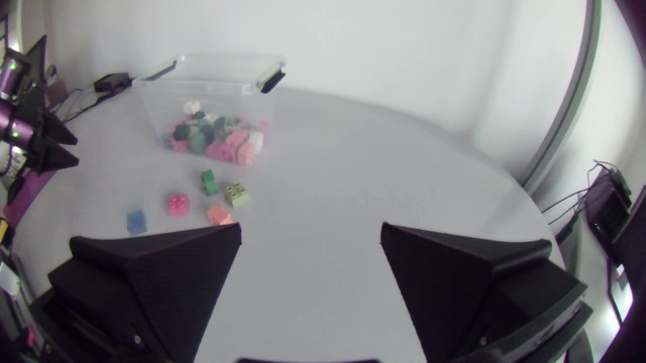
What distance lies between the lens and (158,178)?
382mm

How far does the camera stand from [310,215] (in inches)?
14.32

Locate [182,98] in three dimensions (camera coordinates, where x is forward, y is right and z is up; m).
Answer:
(0.328, -0.222, 0.121)

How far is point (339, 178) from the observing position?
434mm

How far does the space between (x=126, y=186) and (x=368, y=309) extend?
0.491m

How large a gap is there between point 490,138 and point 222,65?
0.888 metres

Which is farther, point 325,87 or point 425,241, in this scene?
point 325,87

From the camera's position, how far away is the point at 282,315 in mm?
241

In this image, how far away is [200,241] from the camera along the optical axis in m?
0.068

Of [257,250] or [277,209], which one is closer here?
[257,250]

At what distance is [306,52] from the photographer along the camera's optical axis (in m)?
0.653

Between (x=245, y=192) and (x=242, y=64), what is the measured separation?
28.1 cm

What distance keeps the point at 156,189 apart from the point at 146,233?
0.334 feet

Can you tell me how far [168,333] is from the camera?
1.70 inches

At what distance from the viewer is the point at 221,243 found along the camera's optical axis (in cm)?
8.2

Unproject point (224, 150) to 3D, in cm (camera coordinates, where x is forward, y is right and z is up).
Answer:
(41.6, -17.1, 3.7)

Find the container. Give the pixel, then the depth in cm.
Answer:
[207, 101], 32.8 cm
